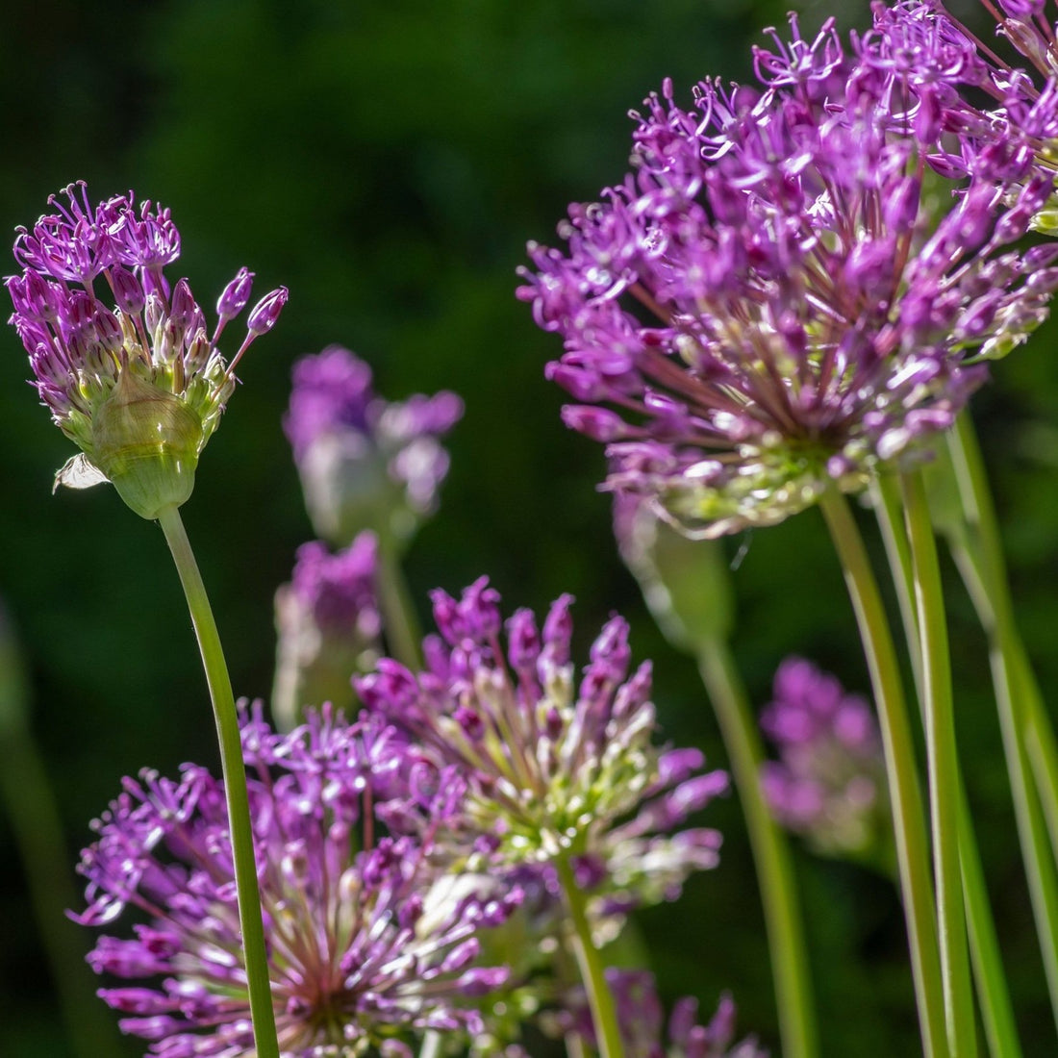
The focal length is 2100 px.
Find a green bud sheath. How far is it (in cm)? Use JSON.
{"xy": [146, 444], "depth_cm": 28.7}
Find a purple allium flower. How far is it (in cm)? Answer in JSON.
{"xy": [552, 749], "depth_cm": 34.8}
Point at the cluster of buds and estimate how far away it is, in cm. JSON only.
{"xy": [127, 346], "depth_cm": 29.5}
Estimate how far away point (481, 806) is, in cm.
34.4
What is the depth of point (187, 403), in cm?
29.3
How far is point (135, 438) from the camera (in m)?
0.287
